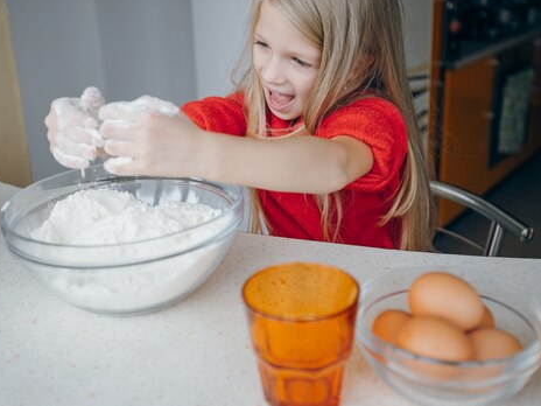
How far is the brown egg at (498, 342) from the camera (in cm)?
59.6
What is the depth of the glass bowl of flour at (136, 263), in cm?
80.3
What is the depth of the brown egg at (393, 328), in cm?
64.6
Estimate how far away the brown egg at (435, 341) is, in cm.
58.3
